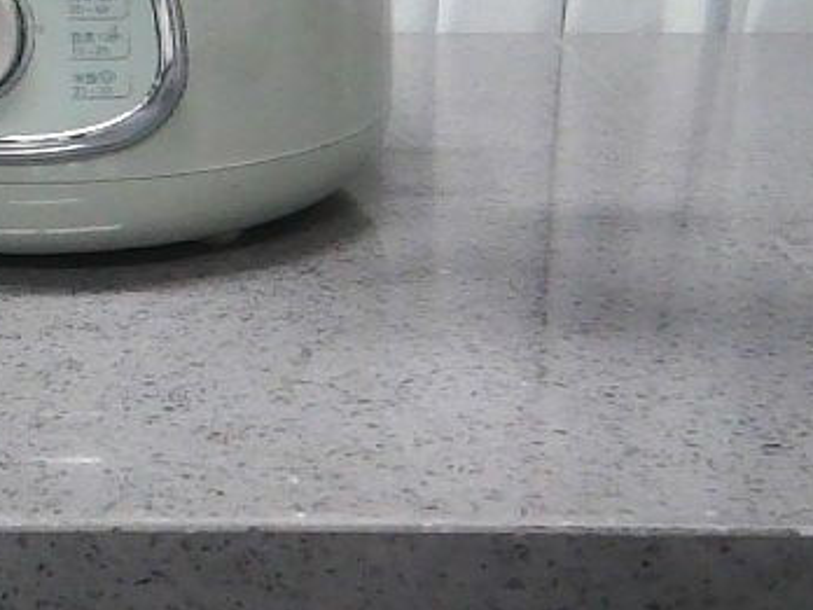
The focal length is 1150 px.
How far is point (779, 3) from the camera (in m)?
0.824
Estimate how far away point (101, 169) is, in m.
0.350
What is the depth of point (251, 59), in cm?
36.0
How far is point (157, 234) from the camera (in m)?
0.370
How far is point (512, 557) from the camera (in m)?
0.252
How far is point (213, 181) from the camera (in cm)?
36.6
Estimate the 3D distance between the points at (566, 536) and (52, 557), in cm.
11.3
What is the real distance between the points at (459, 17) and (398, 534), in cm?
64.8
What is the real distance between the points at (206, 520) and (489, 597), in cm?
6.5
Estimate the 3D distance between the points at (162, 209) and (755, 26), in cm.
62.8
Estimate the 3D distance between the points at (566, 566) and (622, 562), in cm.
1.2
